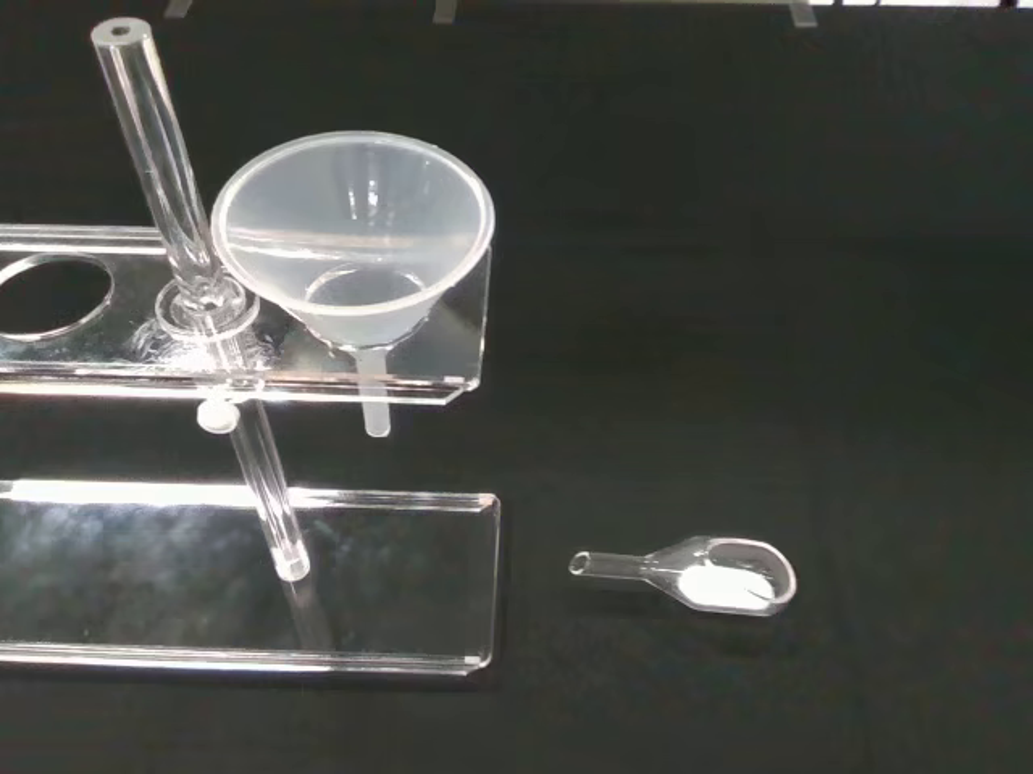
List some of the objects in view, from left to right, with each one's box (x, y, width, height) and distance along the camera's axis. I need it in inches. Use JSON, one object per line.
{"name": "clear acrylic funnel stand", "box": [0, 19, 499, 657], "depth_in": 13.7}
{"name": "translucent plastic funnel", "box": [211, 132, 283, 270], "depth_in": 13.8}
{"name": "clear glass scoop", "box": [568, 537, 229, 79], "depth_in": 18.7}

